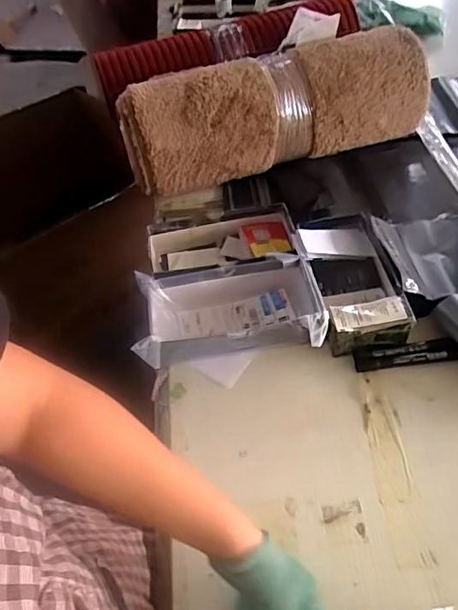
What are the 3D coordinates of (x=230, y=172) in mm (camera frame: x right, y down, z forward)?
(3, -232, 868)

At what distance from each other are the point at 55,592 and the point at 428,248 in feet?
2.209

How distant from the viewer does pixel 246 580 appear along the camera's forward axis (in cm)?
41.4

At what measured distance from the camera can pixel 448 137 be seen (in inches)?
37.56

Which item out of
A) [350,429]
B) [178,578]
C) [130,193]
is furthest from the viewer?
[130,193]

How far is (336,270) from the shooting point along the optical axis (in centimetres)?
74.1

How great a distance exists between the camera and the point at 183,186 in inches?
34.43

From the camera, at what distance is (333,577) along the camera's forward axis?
495 millimetres

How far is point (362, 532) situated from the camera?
521 millimetres

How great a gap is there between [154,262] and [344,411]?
0.393 metres

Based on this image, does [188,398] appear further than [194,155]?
No

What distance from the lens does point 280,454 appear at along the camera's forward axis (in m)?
0.587

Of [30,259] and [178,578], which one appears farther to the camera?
[30,259]

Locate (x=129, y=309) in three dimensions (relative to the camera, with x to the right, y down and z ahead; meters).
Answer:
(-0.290, 0.014, 1.429)

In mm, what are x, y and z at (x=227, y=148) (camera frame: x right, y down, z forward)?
(-3, -260, 826)

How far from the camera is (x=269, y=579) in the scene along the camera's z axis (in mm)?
408

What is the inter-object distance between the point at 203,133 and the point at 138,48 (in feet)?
1.055

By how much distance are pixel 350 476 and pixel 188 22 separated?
4.099 ft

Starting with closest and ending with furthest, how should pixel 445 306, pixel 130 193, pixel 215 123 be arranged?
pixel 445 306
pixel 215 123
pixel 130 193

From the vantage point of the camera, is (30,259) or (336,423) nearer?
(336,423)

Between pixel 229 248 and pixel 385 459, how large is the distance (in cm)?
40.9

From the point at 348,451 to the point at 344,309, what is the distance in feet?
0.598

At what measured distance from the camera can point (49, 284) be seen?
4.797 feet
